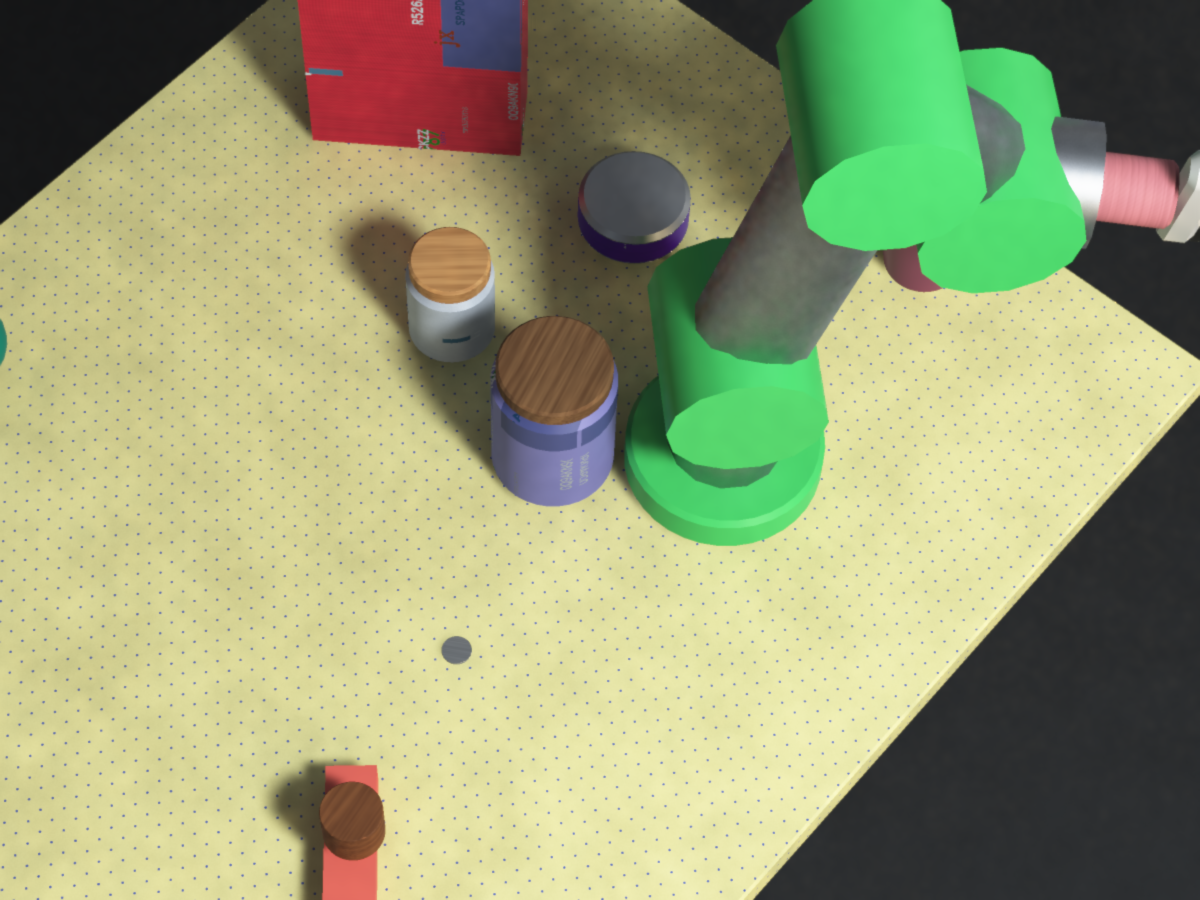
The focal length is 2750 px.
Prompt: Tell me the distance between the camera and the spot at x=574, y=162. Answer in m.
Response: 2.1

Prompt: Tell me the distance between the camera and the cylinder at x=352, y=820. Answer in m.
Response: 1.8

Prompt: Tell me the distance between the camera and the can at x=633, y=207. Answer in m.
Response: 2.1

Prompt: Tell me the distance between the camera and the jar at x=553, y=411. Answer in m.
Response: 1.9

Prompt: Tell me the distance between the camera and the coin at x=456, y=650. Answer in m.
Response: 1.9

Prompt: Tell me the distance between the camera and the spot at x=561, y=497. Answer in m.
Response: 2.0

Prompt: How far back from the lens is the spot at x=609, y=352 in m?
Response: 1.9

